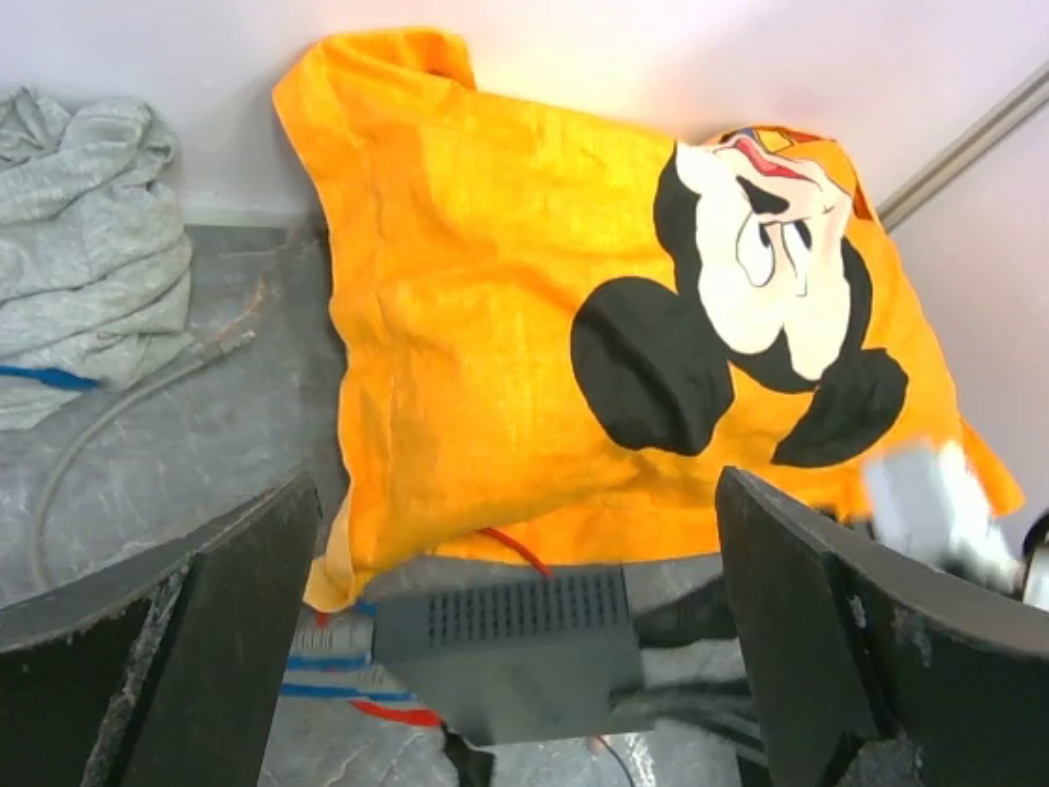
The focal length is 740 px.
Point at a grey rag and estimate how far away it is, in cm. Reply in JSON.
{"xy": [51, 248], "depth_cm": 46.6}
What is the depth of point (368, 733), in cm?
46.4
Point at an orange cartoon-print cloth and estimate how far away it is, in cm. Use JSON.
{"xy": [593, 314], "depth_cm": 49.6}
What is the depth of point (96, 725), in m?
0.07
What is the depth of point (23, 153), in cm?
47.8
